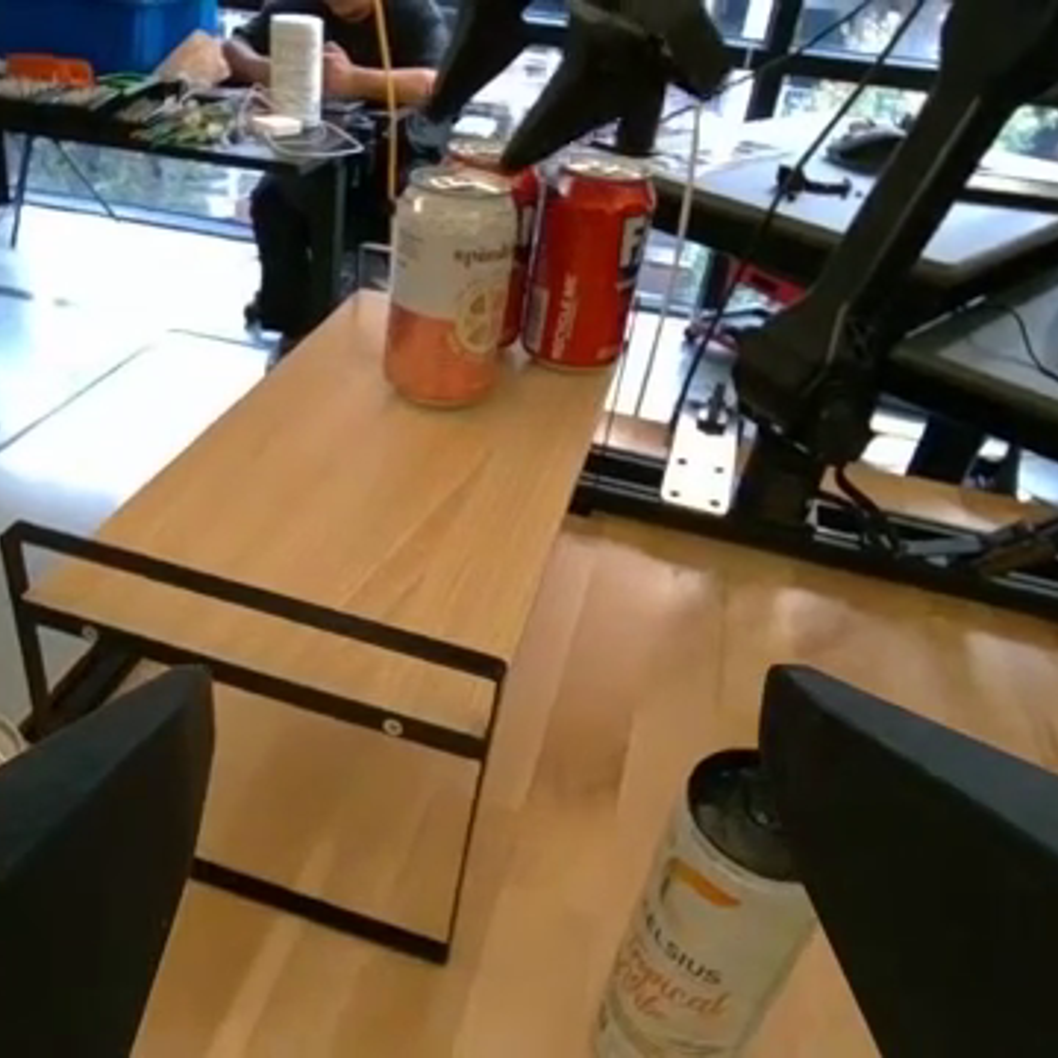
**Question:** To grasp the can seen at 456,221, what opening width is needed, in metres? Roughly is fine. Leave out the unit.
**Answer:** 0.06

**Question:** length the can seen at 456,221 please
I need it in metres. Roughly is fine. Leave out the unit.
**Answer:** 0.13

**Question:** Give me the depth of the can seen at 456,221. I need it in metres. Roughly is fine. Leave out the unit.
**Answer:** 0.51

